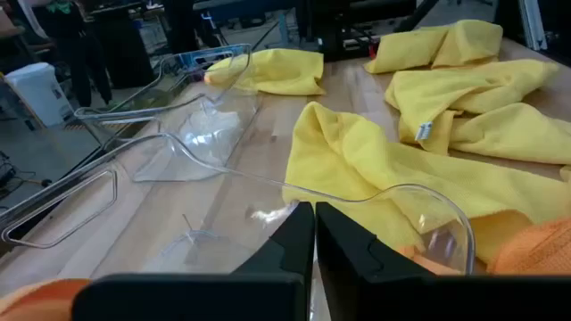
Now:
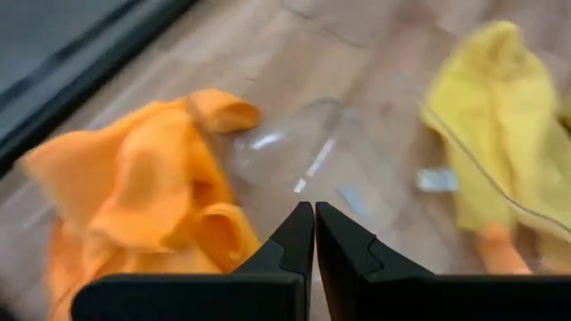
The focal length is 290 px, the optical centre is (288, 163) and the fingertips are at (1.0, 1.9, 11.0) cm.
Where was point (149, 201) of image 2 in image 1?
out of view
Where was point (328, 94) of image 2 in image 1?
[185, 232]
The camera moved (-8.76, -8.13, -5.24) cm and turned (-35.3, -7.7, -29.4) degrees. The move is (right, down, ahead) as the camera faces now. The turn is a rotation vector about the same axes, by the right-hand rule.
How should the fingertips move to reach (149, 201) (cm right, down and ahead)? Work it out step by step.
Match in image 1: out of view, so can't triangulate
Depth by eye ≈ 22.7 cm
Right of the camera = (x - centre x) · depth / focal length = (149 - 288) · 22.7 / 290 = -10.9 cm
Down from the camera = (y - centre y) · depth / focal length = (201 - 163) · 22.7 / 290 = 3.0 cm
From the fingertips = (right, down, depth) - fingertips = (-10.9, 3.0, 22.7) - (1.0, 1.9, 11.0) = (-11.9, 1.1, 11.7) cm
Would the fingertips close on that exact spot? no
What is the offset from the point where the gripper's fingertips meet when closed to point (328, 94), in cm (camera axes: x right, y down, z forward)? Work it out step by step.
Match in image 1: (185, 232)
Lens distortion: small
With the camera's turn undone = (185, 232) rotated by (35.3, 7.7, 29.4) degrees = (245, 0)
Disparity in y = 0 - 94 = -94 px
Pixels from centre = 0 - 163 = -163 px
Depth = (focal length · move down - pixels from centre · move ahead) / disparity = (290 · (-8.13) - (-163) · (-5.24)) / (-94) = (-2357.7 - 854.12) / (-94) = -3211.82 / (-94) = 34.2 cm
Right of the camera = (x - centre x) · depth / focal length = (328 - 288) · 34.2 / 290 = 4.7 cm
Down from the camera = (y - centre y) · depth / focal length = (94 - 163) · 34.2 / 290 = -8.1 cm
From the fingertips = (right, down, depth) - fingertips = (4.7, -8.1, 34.2) - (1.0, 1.9, 11.0) = (3.7, -10.0, 23.2) cm
Would the fingertips close on that exact spot? no
